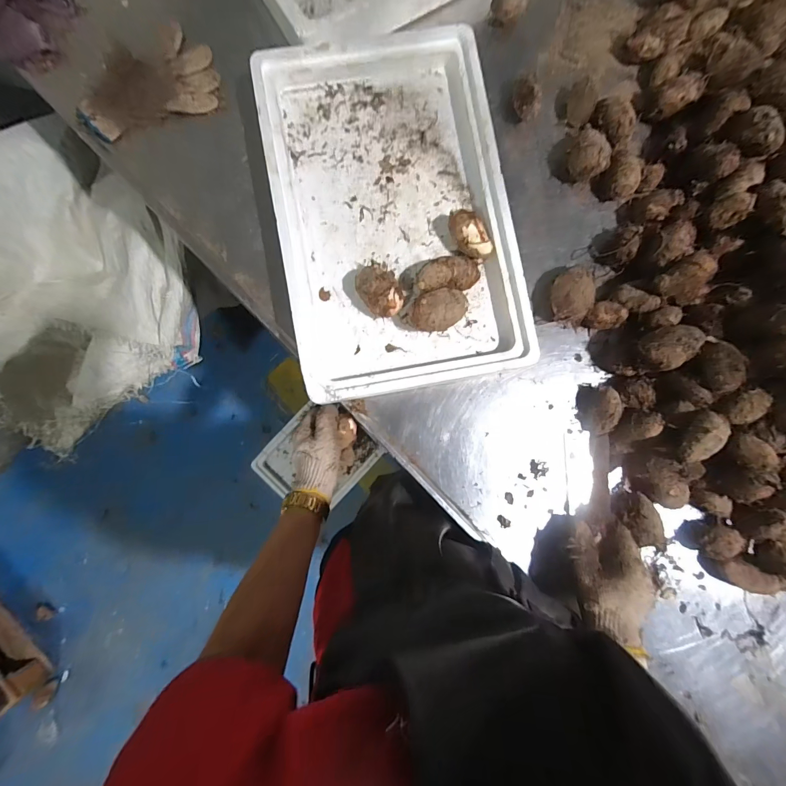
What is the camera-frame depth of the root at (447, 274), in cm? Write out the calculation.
Edge pixels: (415, 277), (480, 274)
True size across the line of sight ≈ 8.6 cm
Size in the image = sqrt((480 - 415)^2 + (277 - 274)^2) = 65 px
Focal length ≈ 370 px
Distance from the camera = focal length * true size / size in the image = 370 * 8.6 / 65 = 49.0 cm
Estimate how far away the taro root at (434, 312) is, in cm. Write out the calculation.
Edge pixels: (409, 309), (467, 309)
True size across the line of sight ≈ 7.4 cm
Size in the image = 467 - 409 = 58 px
Distance from the camera = focal length * true size / size in the image = 370 * 7.4 / 58 = 47.2 cm
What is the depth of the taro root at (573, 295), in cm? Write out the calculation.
Edge pixels: (573, 266), (573, 325)
True size across the line of sight ≈ 7.9 cm
Size in the image = 325 - 266 = 59 px
Distance from the camera = focal length * true size / size in the image = 370 * 7.9 / 59 = 49.5 cm
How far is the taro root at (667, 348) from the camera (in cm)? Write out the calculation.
Edge pixels: (637, 358), (706, 336)
True size across the line of sight ≈ 8.9 cm
Size in the image = sqrt((706 - 637)^2 + (358 - 336)^2) = 72 px
Distance from the camera = focal length * true size / size in the image = 370 * 8.9 / 72 = 45.7 cm
